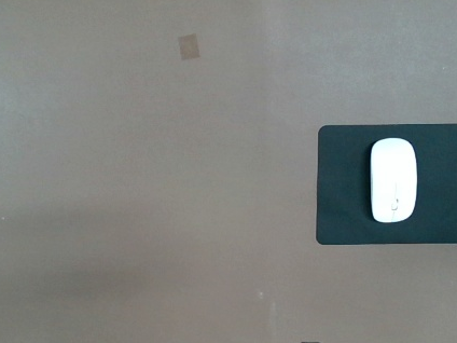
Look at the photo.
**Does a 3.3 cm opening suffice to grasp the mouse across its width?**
No

